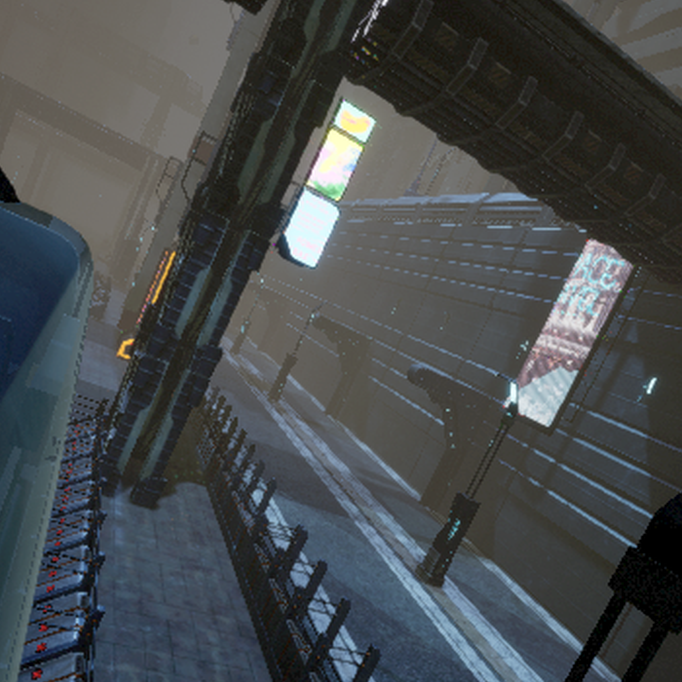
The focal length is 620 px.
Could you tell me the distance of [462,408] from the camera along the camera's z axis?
23.6m

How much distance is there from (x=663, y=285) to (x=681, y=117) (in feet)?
22.2

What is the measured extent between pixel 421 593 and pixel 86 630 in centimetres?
1022

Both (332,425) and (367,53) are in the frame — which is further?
(332,425)

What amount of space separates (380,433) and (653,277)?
50.4 ft

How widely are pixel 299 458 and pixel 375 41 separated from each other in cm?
1424

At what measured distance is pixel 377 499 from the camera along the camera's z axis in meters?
21.8

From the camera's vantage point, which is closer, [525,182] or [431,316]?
[525,182]

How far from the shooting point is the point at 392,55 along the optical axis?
12.7 metres

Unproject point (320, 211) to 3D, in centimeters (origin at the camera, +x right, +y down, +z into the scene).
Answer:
(-43, -252, 1280)

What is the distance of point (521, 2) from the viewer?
12.7 m

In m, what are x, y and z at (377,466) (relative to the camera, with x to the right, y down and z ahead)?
(1.58, 5.71, 27.45)

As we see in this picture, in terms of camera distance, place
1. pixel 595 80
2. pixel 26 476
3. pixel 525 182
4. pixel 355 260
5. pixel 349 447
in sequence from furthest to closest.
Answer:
pixel 355 260, pixel 349 447, pixel 525 182, pixel 595 80, pixel 26 476

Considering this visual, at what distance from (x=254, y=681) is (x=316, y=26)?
13284 millimetres

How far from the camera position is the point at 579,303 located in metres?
22.3

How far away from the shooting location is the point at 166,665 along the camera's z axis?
26.4 ft

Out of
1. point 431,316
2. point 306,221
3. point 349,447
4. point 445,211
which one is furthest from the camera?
point 445,211

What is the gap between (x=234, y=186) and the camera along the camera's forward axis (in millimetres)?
12020

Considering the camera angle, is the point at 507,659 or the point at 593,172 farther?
the point at 593,172

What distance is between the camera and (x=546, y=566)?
18.9 meters

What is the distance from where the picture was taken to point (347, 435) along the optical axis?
3175 cm

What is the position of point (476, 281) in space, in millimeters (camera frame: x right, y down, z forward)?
(6009, -2502, 28521)

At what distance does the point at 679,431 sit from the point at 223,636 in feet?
44.8
